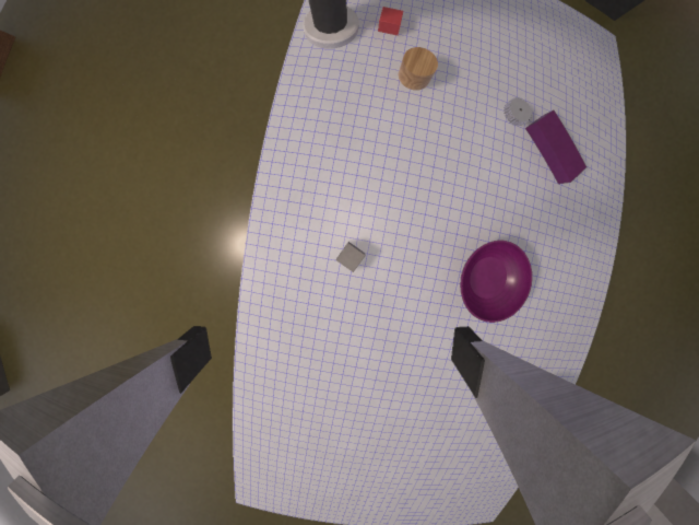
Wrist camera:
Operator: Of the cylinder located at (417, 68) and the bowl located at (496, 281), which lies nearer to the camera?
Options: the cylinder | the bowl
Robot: the cylinder
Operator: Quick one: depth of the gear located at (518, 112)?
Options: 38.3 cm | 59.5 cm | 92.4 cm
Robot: 38.3 cm
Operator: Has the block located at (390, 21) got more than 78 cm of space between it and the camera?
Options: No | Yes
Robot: No
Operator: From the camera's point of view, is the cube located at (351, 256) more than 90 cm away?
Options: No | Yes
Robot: No
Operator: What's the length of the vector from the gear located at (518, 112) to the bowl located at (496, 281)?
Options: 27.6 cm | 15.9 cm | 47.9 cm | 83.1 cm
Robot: 27.6 cm
